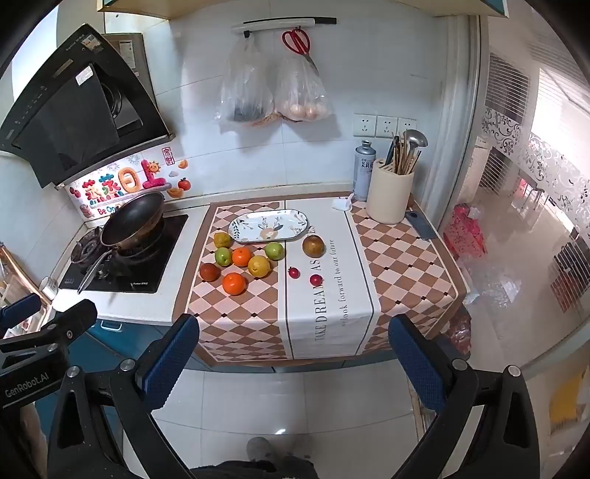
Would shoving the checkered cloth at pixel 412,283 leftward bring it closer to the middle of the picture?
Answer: yes
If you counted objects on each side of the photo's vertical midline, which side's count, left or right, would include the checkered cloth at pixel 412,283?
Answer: right
